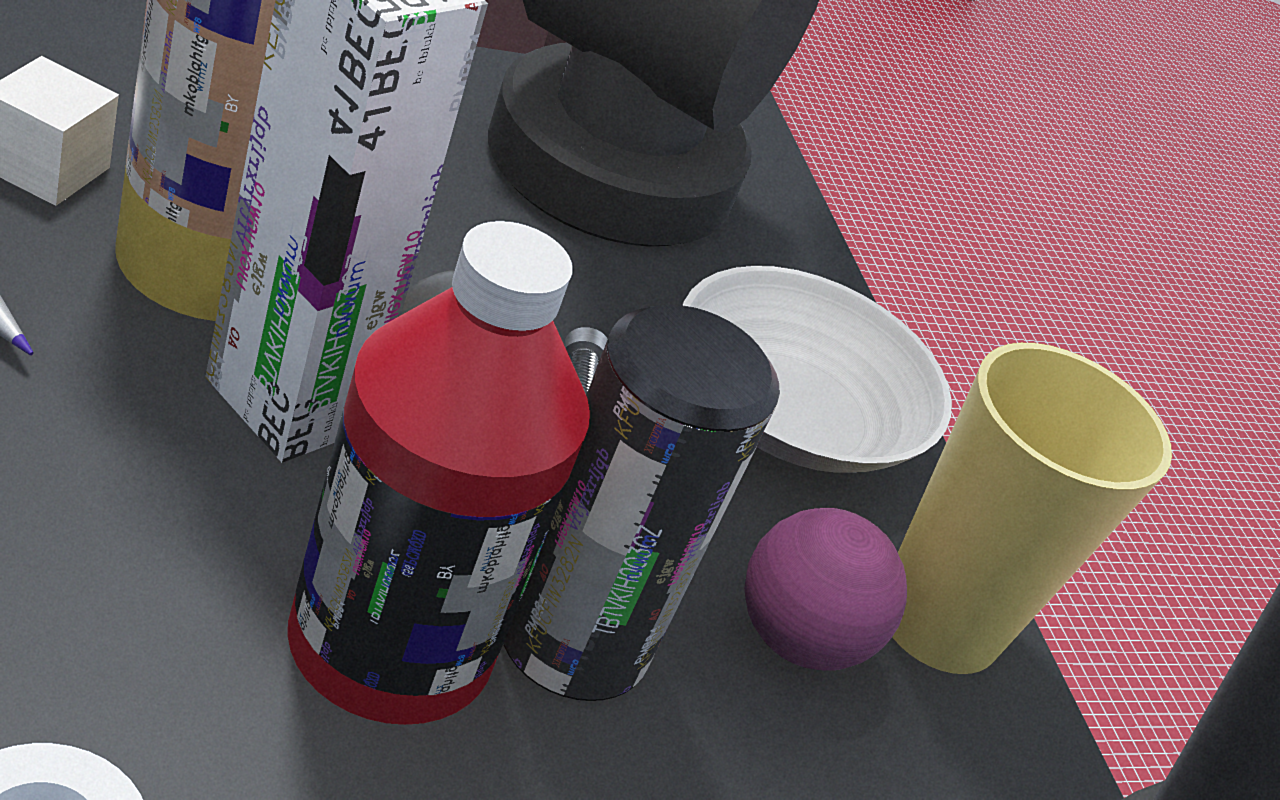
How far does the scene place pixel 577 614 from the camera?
1.688ft

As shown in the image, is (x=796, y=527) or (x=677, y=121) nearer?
(x=796, y=527)

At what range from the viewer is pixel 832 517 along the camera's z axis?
1.860ft

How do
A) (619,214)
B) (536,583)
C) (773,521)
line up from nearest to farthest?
(536,583) < (773,521) < (619,214)

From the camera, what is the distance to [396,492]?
45.3cm

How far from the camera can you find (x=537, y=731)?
530 millimetres

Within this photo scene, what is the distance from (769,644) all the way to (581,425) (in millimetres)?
143

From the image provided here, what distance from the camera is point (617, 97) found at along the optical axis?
0.725m

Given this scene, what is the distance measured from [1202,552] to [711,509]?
1.735m

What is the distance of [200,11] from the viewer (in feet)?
1.785

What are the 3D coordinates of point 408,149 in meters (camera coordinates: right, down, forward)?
(-0.072, -0.078, 0.514)

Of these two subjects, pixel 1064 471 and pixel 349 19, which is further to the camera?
pixel 1064 471

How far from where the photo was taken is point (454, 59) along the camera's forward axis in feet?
1.642

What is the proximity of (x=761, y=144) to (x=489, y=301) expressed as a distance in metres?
0.446

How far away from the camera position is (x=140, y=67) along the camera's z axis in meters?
0.581

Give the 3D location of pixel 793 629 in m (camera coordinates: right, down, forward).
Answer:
(0.052, 0.078, 0.556)
